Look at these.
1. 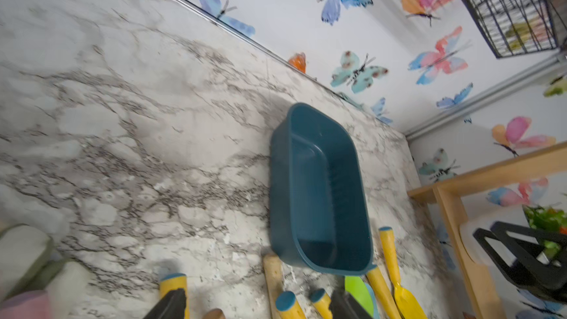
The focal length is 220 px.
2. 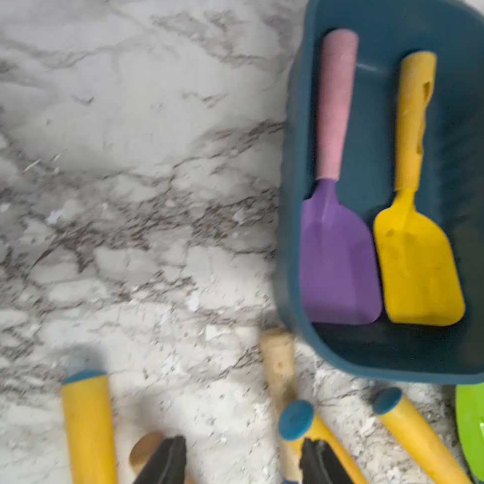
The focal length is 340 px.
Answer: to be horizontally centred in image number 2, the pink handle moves left.
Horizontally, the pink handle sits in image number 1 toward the left.
